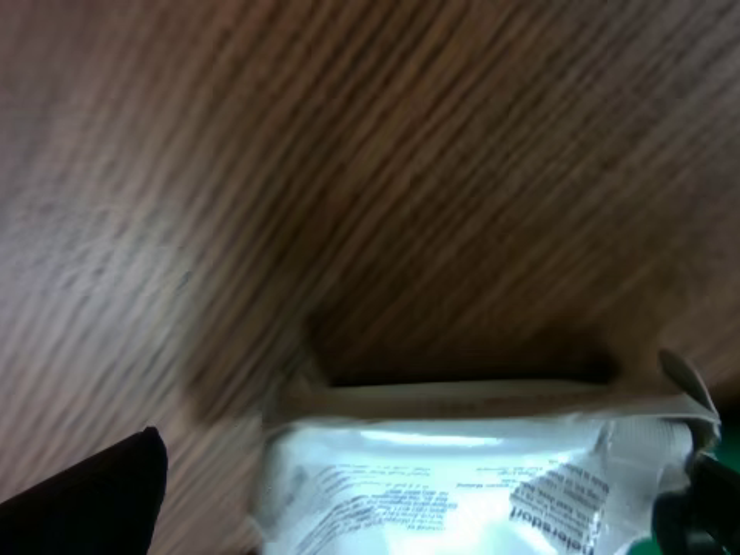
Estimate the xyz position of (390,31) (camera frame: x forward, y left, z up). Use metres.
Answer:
(0.075, -0.003, 0.037)

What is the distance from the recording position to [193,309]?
0.327ft

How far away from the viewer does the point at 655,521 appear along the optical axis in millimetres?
87

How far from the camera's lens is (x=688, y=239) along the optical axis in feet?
0.28

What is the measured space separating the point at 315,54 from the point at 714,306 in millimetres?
86

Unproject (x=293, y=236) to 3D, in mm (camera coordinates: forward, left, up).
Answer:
(91, 13, 7)

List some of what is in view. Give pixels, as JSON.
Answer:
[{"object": "white printed packet", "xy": [455, 478]}]

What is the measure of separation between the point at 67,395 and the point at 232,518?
0.05 meters

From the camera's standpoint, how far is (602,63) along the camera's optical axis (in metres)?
0.07

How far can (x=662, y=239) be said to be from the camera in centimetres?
8.7

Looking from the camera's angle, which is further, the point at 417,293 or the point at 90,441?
the point at 90,441

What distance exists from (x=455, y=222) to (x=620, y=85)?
1.34 inches

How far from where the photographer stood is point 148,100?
8.3 centimetres

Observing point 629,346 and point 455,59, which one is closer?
point 455,59

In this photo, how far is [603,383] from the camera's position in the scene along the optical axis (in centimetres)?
10.0

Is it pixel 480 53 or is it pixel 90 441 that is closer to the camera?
pixel 480 53

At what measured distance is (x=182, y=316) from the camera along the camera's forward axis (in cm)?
10.1

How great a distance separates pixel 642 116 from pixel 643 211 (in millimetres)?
17
